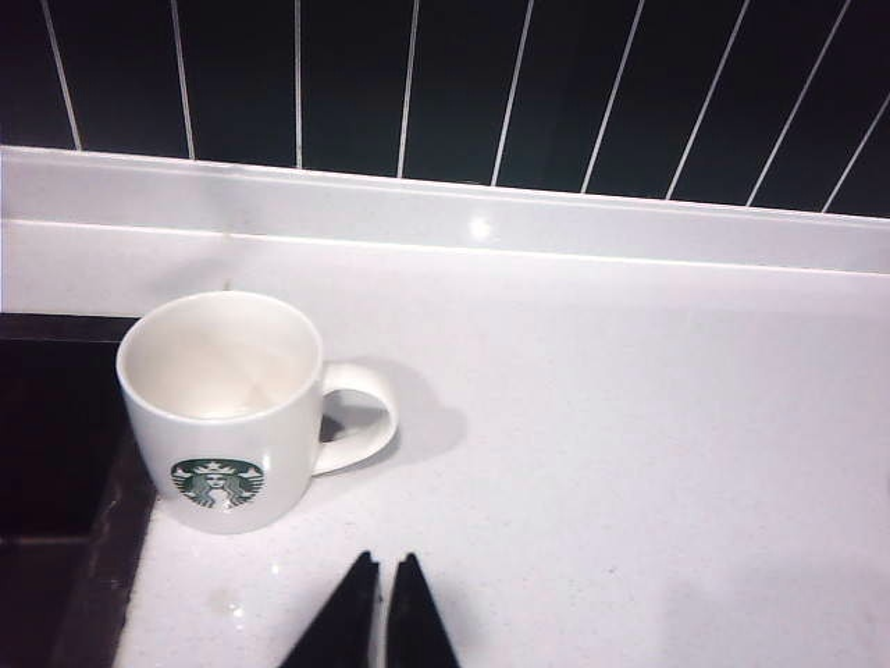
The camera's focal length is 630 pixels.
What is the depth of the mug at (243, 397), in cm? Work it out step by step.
Physical size ≈ 11.1 cm
Edge pixels: (179, 299), (304, 488)
Size in the image = √((304 − 179)² + (488 − 299)²) = 227 px
Depth = focal length × physical size / size in the image = 630 × 11.1 / 227 = 30.8 cm
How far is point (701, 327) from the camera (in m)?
0.514
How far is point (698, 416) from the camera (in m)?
0.433
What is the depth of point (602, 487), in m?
0.373
